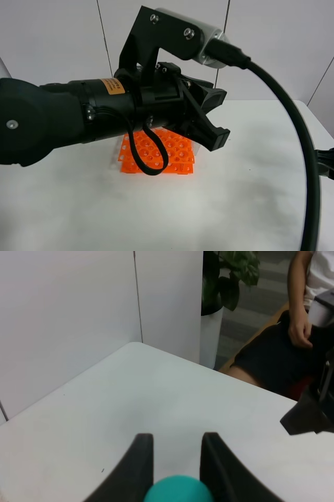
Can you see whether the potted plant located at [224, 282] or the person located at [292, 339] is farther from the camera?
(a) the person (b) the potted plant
b
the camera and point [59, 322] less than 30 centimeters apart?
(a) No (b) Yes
a
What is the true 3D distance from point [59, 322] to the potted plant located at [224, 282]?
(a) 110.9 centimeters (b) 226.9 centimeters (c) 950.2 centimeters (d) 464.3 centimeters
a
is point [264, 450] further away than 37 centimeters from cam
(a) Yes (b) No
a
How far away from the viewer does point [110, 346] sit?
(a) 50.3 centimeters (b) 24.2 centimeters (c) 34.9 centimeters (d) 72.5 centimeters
d
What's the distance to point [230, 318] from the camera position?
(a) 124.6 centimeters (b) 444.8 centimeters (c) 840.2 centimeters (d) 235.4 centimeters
d
